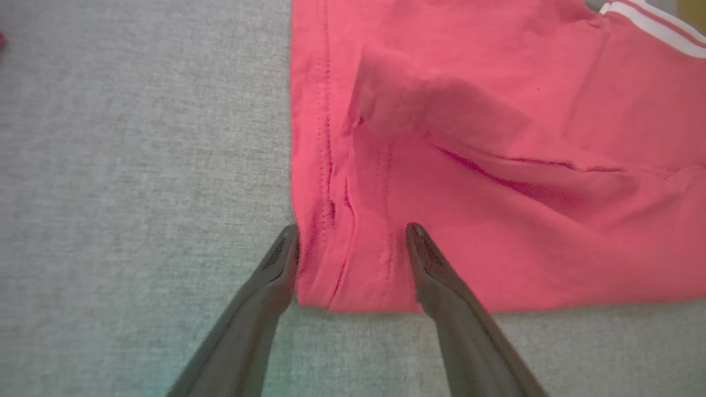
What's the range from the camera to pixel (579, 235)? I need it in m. 0.114 m.
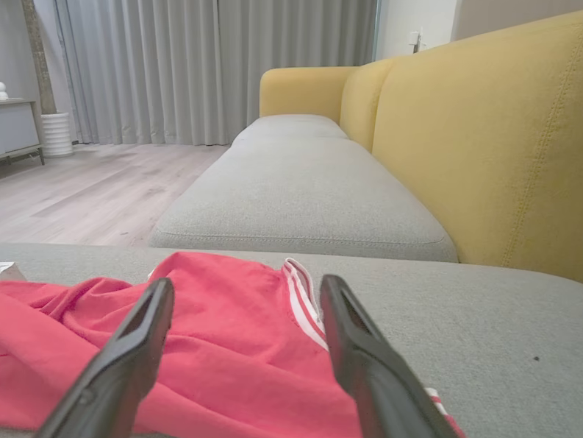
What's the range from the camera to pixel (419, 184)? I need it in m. 0.959 m.
